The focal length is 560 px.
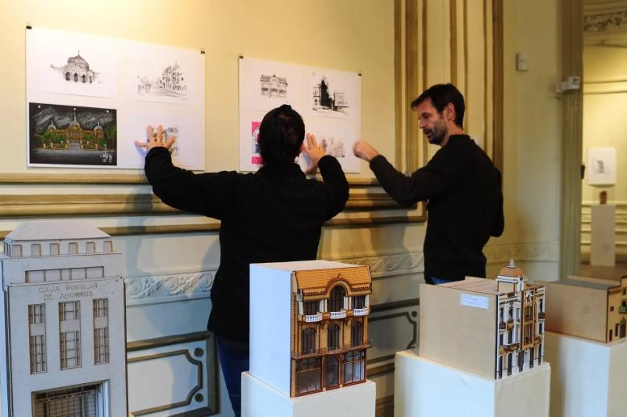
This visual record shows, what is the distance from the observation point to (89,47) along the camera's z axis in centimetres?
222

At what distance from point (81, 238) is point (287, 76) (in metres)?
1.68

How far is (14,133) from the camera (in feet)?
6.82

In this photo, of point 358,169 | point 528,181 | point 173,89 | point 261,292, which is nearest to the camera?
point 261,292

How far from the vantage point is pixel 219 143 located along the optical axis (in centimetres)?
258

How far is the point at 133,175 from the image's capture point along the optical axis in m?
2.33

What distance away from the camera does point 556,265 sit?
160 inches

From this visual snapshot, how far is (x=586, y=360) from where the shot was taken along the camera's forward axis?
2.15 metres

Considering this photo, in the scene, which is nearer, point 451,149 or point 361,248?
point 451,149

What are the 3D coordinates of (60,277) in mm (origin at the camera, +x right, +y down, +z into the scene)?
(-613, 168, 1320)

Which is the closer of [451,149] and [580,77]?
[451,149]

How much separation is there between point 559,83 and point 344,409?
129 inches

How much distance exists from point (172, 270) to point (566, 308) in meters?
1.64

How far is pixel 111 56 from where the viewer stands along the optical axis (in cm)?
227

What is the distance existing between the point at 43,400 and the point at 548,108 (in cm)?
381

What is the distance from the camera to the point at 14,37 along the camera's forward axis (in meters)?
2.07

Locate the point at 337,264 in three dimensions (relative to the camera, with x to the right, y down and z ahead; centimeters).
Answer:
(8, 18, 178)

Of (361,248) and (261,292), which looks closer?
(261,292)

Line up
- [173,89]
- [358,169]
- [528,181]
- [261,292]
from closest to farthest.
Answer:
[261,292], [173,89], [358,169], [528,181]

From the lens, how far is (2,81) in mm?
2046

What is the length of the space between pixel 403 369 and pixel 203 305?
3.26ft

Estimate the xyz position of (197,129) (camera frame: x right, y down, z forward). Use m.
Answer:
(-0.52, -0.36, 2.50)

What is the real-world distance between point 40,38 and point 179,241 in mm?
985
